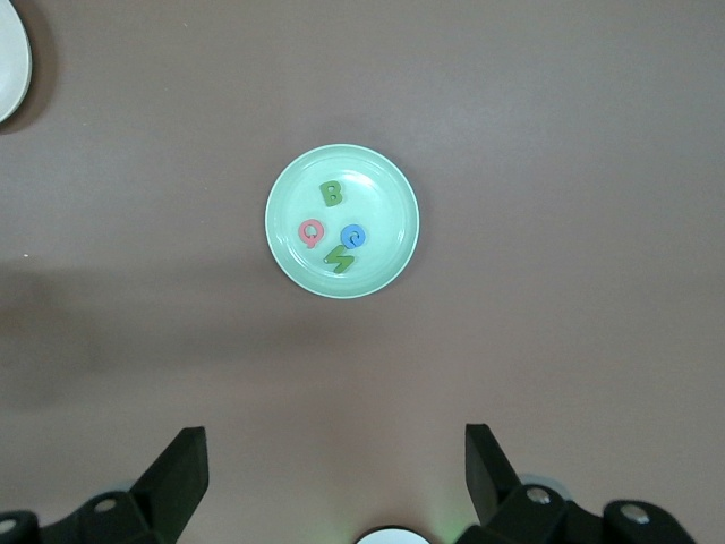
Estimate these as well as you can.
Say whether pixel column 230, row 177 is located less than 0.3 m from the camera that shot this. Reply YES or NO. NO
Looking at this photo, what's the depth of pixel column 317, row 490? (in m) I'd estimate 0.669 m.
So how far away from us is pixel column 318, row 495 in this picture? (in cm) Maybe 67.1 cm.
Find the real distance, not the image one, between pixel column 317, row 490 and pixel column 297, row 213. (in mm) About 421 mm.
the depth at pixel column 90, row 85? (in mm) The depth is 561 mm.
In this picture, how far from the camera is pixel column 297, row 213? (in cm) The depth is 58.4 cm.
